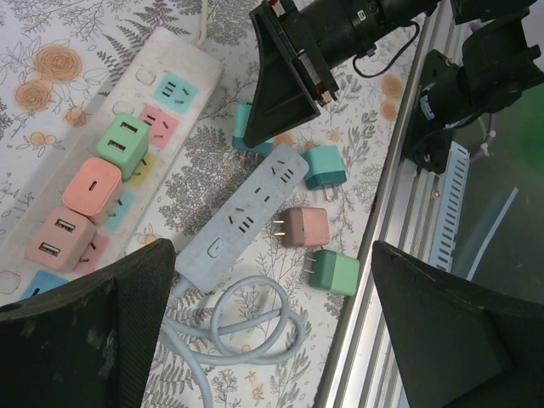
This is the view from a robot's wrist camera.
Answer right or left: where is the blue-grey strip located at (246, 212) relative to the green plug in the photo?
Answer:
Right.
Quick one: is the white socket strip located at (182, 51) right or left of the gripper in the frame?
Answer:
Left.
